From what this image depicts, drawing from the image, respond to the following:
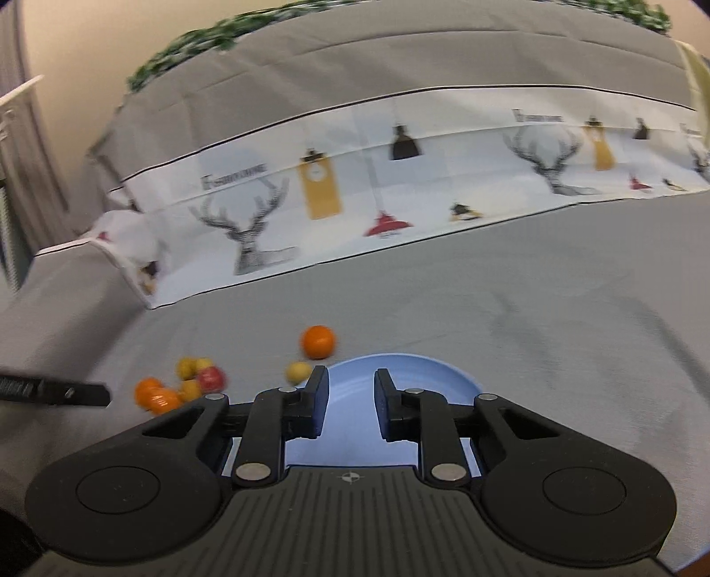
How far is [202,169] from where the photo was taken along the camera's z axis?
0.57m

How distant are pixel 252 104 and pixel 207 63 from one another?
152 mm

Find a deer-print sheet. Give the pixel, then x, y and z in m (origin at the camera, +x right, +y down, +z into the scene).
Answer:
[355,186], at (0.007, -0.204, 0.588)

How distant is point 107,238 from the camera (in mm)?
471

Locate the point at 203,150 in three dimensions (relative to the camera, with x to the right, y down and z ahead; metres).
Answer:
(-0.291, -0.288, 0.562)

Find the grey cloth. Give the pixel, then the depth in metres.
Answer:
(532,311), 0.340 metres

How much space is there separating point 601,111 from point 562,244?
409 mm

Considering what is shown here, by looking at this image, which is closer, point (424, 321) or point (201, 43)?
point (424, 321)

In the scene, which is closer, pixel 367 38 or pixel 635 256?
pixel 635 256

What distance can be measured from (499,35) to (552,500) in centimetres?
73.5

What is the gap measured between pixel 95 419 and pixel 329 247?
1.545ft

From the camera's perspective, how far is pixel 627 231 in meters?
0.40

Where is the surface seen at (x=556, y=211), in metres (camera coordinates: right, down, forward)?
(0.363, -0.152, 0.494)

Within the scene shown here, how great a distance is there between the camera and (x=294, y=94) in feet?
1.73

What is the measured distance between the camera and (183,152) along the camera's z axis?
0.56 m

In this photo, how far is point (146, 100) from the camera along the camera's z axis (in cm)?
52.1

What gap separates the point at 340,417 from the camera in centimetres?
29.7

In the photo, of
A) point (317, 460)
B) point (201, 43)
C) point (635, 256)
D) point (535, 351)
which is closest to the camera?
point (317, 460)

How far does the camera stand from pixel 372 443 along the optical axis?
0.27 m
